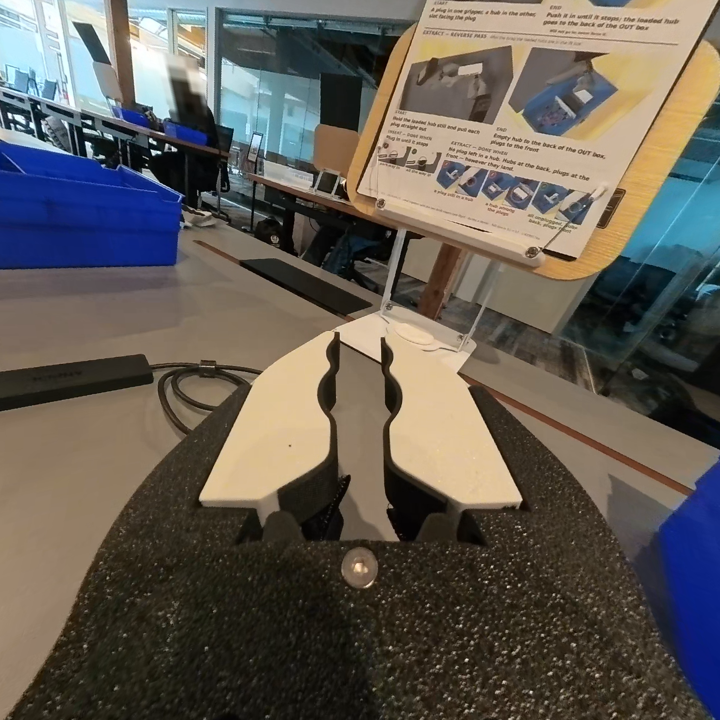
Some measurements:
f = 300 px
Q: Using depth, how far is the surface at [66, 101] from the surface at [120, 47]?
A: Close to 1.77 m.
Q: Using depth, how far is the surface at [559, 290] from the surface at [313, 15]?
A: Close to 4.34 m.
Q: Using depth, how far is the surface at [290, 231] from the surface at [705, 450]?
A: Close to 2.61 m.
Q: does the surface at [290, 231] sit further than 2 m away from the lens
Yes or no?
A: Yes.
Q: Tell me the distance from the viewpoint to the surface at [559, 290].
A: 3.22 m or so.
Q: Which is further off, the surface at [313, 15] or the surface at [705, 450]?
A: The more distant is the surface at [313, 15].
